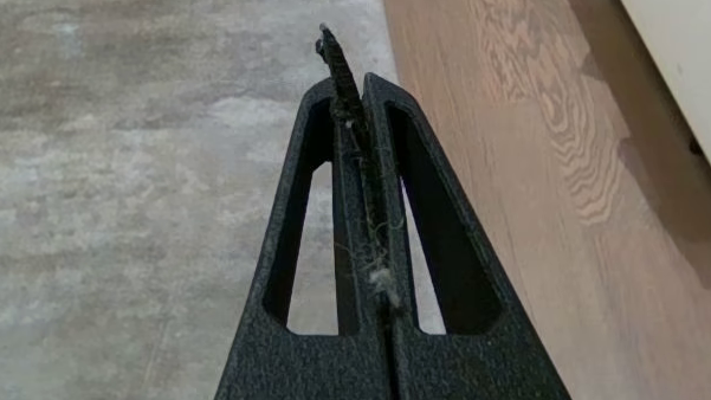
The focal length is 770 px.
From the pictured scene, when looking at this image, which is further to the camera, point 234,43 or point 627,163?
point 234,43

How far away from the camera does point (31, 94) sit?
1502 mm

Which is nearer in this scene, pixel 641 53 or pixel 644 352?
pixel 644 352

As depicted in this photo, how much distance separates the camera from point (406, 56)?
1614mm

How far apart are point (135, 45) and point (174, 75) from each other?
0.438ft

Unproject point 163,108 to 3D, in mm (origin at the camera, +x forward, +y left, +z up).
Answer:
(1492, 382, 182)

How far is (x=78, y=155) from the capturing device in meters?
1.413

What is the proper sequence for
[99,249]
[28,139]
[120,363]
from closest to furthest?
[120,363] < [99,249] < [28,139]

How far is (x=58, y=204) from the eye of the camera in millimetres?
1344

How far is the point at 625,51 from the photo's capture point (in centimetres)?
164.4

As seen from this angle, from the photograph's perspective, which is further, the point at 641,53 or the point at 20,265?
the point at 641,53

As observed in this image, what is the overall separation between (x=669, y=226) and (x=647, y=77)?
37.7cm

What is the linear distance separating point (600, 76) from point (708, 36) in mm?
335

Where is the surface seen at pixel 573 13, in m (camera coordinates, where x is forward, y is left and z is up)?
(1.716, -0.478, 0.414)

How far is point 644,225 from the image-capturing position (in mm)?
1371

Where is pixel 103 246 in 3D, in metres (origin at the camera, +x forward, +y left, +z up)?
(1.297, 0.433, -0.080)

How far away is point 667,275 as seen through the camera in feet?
4.306

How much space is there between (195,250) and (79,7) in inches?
28.77

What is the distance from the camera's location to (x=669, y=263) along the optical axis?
4.349ft

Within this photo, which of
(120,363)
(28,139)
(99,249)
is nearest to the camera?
(120,363)

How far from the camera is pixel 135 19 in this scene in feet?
5.426

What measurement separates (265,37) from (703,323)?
98.3 centimetres

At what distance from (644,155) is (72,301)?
1.051 m
